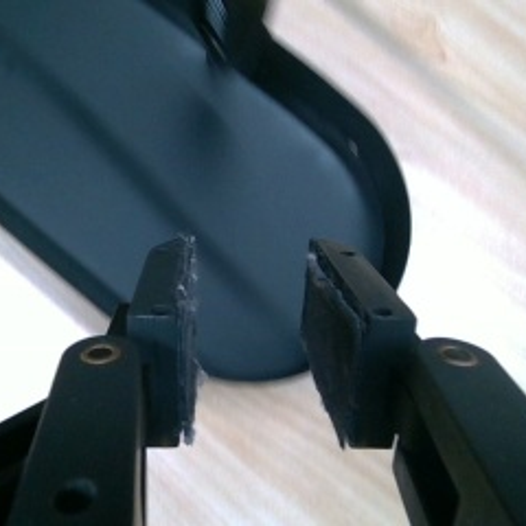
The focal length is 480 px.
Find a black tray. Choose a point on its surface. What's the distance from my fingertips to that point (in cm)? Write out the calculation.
Where the fingertips would meet: pixel (249, 299), depth ≈ 11.2 cm
Black tray: pixel (121, 147), depth ≈ 25.0 cm
Ahead = object depth - fingertip depth = 25.0 - 11.2 = 13.8 cm
Right of the fingertips ≈ -5.6 cm
Down from the fingertips ≈ -7.0 cm
Distance = sqrt(ahead^2 + right^2 + down^2) = sqrt(13.8^2 + (-5.6)^2 + (-7.0)^2) = 16.5 cm
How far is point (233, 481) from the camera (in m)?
0.232
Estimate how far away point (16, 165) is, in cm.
24.7
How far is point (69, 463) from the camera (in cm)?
5.3
